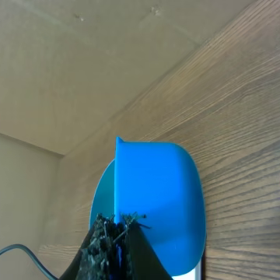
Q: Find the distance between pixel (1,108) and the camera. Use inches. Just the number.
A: 30.4
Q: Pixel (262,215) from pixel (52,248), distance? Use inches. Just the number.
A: 28.8
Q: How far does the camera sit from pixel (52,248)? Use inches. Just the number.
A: 32.2
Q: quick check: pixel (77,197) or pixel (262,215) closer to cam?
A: pixel (262,215)
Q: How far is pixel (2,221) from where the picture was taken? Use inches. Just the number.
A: 34.8
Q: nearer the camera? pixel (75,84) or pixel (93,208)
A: pixel (93,208)
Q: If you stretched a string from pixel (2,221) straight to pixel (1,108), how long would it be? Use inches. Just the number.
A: 16.4
